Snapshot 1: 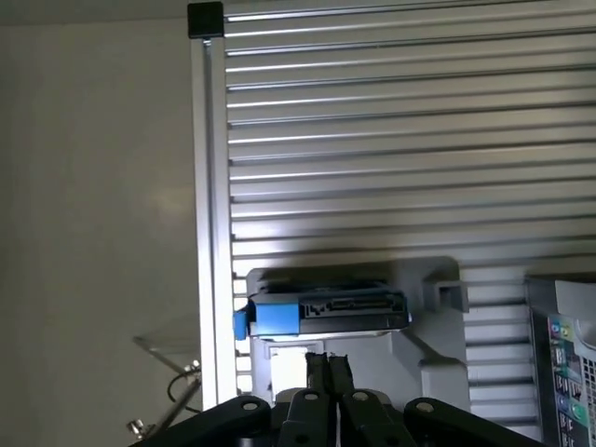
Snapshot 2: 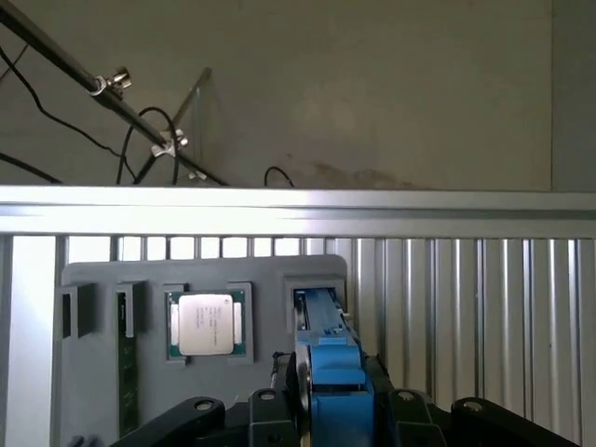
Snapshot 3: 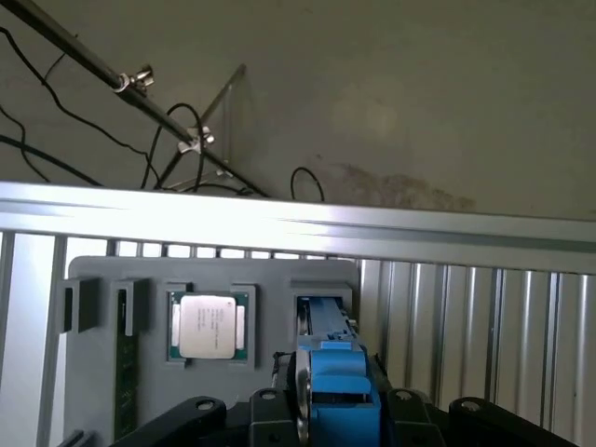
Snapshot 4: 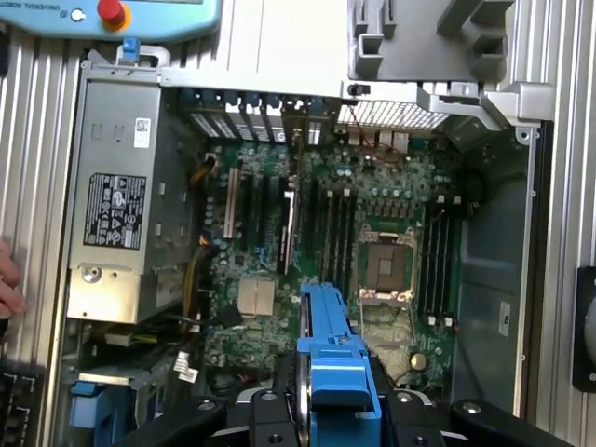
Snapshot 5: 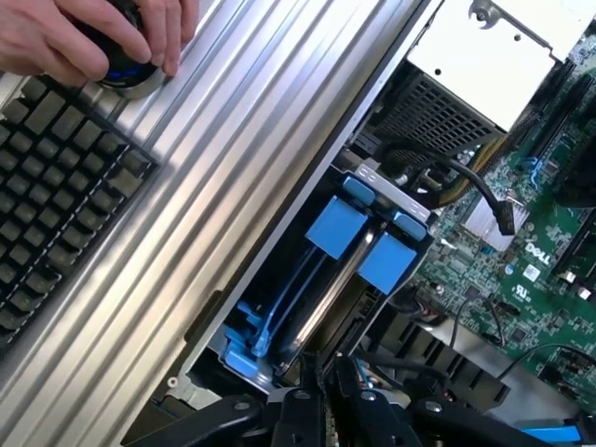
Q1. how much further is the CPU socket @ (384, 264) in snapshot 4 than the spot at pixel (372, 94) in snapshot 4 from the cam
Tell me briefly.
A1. 14.5 cm farther.

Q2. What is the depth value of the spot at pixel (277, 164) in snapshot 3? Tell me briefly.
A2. Estimated at 112.0 cm.

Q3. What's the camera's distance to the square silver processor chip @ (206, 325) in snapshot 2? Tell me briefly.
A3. Maybe 25.4 cm.

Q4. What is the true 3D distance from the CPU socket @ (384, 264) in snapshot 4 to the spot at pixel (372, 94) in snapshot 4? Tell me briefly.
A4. ~22.1 cm

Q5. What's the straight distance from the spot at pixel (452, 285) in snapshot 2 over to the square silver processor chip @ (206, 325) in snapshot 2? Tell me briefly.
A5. roughly 19.1 cm

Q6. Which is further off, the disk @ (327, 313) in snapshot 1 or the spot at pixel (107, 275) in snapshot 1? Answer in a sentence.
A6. My answer is the spot at pixel (107, 275) in snapshot 1.

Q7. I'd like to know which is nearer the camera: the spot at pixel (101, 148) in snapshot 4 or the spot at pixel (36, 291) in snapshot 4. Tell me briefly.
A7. Should be the spot at pixel (101, 148) in snapshot 4.

